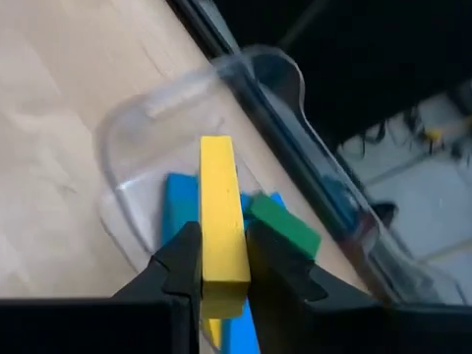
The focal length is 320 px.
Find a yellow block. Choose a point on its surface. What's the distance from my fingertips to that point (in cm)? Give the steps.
Where the fingertips would meet: at (228, 232), depth ≈ 10.9 cm
Yellow block: at (224, 251), depth ≈ 9.4 cm
Forward = object depth - fingertip depth = 9.4 - 10.9 = -1.5 cm
Right of the fingertips ≈ -0.3 cm
Down from the fingertips ≈ 0.3 cm
Total distance = sqrt(forward^2 + right^2 + down^2) = sqrt((-1.5)^2 + (-0.3)^2 + 0.3^2) = 1.6 cm
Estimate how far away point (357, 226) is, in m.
0.323
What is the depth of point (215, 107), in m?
0.333
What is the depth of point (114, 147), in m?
0.275
